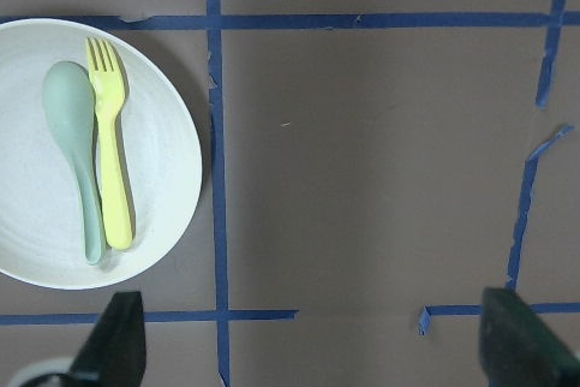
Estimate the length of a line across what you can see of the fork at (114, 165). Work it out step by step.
Real span ≈ 15.6 cm
Opposite edges: (104, 40), (122, 249)
Span in the image = √((122 - 104)² + (249 - 40)²) = 210 px
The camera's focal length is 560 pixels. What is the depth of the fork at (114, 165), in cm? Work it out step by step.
Distance from the camera = focal length × real span / span in the image = 560 × 15.6 / 210 = 41.6 cm
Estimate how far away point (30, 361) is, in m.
0.48
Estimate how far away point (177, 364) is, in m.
0.48
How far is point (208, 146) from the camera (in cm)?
42.2
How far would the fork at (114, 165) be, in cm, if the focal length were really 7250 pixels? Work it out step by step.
Distance from the camera = focal length × real span / span in the image = 7250 × 15.6 / 210 = 538.6 cm
